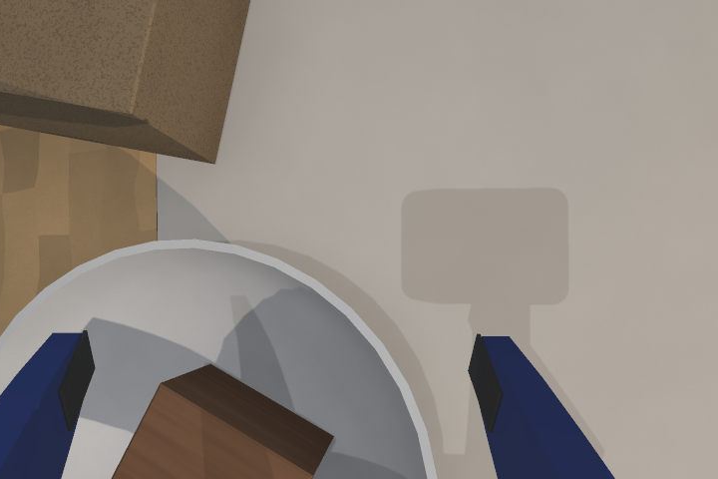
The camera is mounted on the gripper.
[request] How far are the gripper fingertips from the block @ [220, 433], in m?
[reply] My estimate: 0.094 m.
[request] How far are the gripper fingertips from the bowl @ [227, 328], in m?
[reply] My estimate: 0.138 m.
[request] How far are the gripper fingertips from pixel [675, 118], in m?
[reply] My estimate: 0.204 m.
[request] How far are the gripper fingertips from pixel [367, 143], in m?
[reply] My estimate: 0.158 m.
